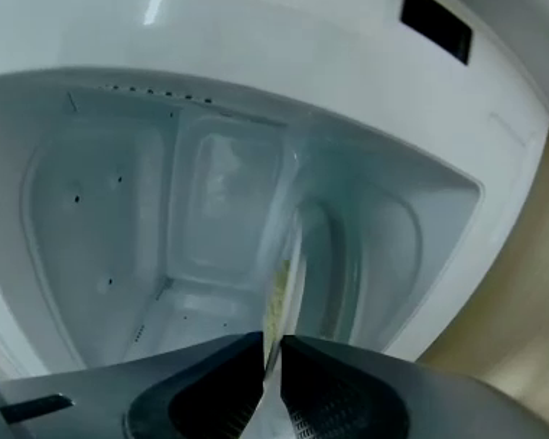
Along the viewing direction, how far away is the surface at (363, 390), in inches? 2.0 inches.
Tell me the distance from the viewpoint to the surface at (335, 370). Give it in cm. 6.4 centimetres.
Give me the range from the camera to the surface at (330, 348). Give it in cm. 8.1 centimetres.
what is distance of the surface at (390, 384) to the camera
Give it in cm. 5.1 centimetres.
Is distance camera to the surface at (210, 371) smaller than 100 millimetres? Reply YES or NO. YES.
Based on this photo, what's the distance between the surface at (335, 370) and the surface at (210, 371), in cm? 4.2 centimetres.
